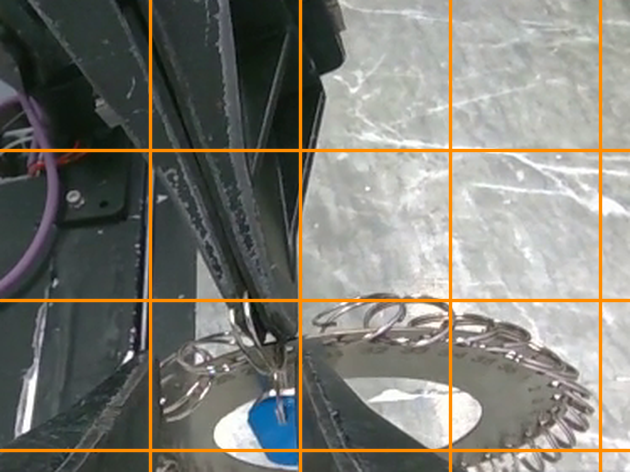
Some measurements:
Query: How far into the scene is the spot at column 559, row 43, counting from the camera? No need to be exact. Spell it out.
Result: twenty inches
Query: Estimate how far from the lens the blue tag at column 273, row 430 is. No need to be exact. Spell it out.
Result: seven inches
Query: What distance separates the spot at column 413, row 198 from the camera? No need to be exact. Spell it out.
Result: eighteen inches
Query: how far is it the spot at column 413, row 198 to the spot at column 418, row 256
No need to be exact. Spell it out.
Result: two inches
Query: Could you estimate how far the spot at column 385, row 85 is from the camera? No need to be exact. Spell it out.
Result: twenty inches
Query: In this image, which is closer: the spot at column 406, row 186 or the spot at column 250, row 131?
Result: the spot at column 250, row 131
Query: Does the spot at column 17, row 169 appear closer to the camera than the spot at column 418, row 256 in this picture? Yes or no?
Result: no
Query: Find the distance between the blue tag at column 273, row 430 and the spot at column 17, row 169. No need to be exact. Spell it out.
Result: sixteen inches
